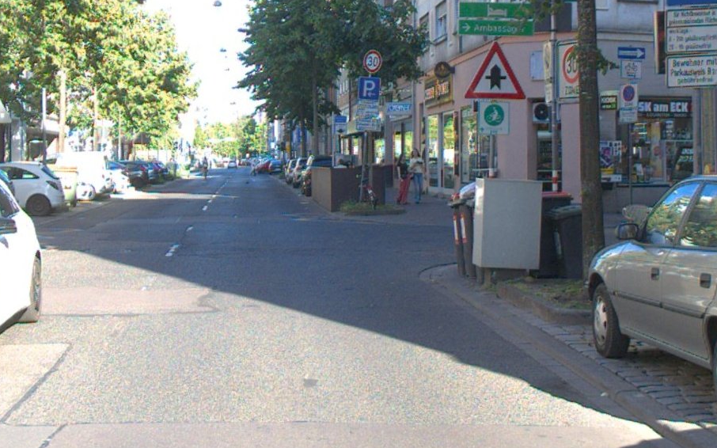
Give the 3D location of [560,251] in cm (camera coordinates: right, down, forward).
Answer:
(248, 32, 1595)

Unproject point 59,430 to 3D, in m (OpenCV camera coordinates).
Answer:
(-1.71, 1.13, 7.28)

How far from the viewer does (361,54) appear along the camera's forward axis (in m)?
36.2

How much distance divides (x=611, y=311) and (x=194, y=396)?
3485 mm

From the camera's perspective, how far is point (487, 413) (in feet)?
27.0

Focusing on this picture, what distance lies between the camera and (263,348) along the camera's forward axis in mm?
10608

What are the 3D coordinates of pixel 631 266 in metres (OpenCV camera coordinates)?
(2.00, 0.29, 9.52)

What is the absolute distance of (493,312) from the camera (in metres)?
13.4

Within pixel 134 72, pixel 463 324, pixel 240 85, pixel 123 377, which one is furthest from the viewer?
pixel 240 85

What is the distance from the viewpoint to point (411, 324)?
40.3ft

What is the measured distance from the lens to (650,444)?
740 cm

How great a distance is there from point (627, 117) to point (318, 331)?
21825 mm

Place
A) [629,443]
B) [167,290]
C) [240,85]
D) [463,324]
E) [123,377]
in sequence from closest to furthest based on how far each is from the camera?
[629,443] < [123,377] < [463,324] < [167,290] < [240,85]

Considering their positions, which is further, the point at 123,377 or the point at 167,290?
the point at 167,290

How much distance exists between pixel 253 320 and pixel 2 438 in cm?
549

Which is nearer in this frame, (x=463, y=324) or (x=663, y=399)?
(x=663, y=399)

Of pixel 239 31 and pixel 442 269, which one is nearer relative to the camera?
pixel 442 269

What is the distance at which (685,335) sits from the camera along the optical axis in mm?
8729

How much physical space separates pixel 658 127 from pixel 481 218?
65.9ft

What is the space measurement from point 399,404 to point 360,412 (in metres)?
0.43

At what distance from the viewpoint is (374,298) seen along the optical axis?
47.7ft

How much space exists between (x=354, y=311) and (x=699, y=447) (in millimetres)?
6205

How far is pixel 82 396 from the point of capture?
8.36m
